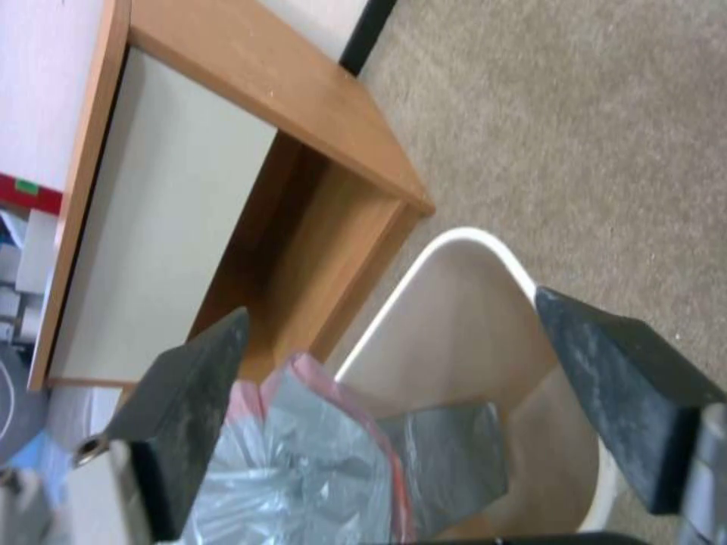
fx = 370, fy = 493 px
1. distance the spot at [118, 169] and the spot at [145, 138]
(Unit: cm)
3.7 cm
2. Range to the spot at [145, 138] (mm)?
358 mm
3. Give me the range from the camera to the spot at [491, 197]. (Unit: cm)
52.1 cm
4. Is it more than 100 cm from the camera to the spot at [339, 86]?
nope
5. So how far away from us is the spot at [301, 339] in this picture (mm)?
694 mm
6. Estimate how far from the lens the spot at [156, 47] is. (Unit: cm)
31.9 cm
